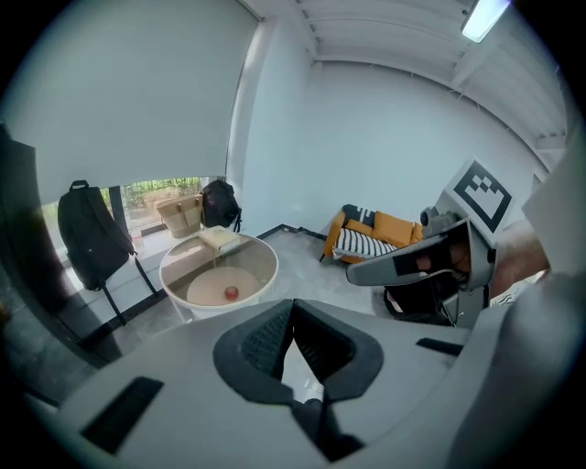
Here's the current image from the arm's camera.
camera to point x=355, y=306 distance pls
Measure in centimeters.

approx. 110.7 centimeters

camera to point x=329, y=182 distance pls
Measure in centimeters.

approx. 193.9 centimeters

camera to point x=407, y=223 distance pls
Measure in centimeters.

approx. 156.9 centimeters

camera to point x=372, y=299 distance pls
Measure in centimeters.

approx. 120.1 centimeters

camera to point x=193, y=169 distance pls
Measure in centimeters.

approx. 92.0 centimeters

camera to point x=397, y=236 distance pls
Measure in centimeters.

approx. 154.0 centimeters

